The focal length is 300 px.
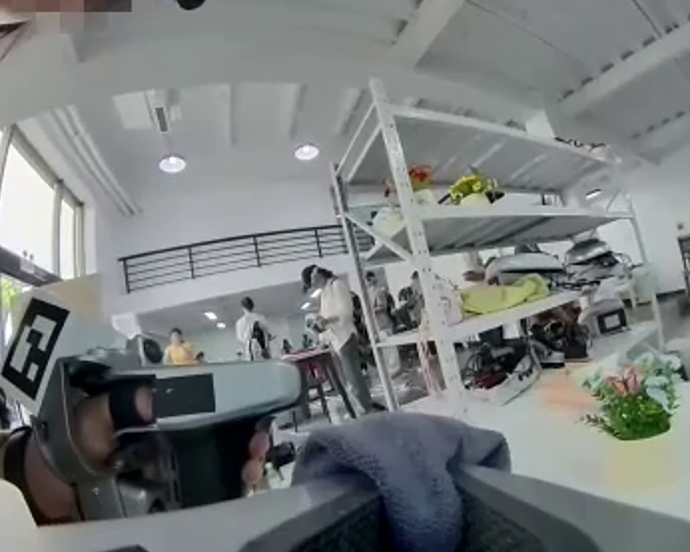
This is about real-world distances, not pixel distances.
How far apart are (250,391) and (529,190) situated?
254.7 centimetres

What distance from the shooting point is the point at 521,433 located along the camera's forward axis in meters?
0.55

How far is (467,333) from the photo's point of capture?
0.92 m

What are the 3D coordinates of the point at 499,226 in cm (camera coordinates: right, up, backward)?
(77.0, 27.5, -139.9)

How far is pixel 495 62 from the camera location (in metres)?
2.04

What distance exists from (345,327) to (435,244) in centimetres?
133.0

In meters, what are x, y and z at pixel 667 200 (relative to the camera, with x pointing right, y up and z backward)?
(5.216, 1.545, -3.238)

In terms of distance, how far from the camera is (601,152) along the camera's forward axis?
1.65 meters

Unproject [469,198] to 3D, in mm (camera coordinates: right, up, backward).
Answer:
(494, 331, -1154)

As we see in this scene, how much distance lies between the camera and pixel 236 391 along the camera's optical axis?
140 millimetres

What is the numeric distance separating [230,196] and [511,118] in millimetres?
6490

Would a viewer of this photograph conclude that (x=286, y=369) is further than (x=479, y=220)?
No

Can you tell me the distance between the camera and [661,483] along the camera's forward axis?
8.30 inches

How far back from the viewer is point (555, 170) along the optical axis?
1.75 meters

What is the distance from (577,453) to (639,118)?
15.315 ft

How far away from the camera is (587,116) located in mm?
2691

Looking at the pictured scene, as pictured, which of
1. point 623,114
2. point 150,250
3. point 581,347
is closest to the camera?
point 581,347

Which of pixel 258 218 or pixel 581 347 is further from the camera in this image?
pixel 258 218

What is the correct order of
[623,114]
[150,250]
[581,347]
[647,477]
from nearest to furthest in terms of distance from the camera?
1. [647,477]
2. [581,347]
3. [623,114]
4. [150,250]

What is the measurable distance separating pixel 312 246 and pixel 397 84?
5905mm

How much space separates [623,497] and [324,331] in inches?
100.04

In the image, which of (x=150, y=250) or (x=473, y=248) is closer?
(x=473, y=248)

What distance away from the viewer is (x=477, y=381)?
1182 mm
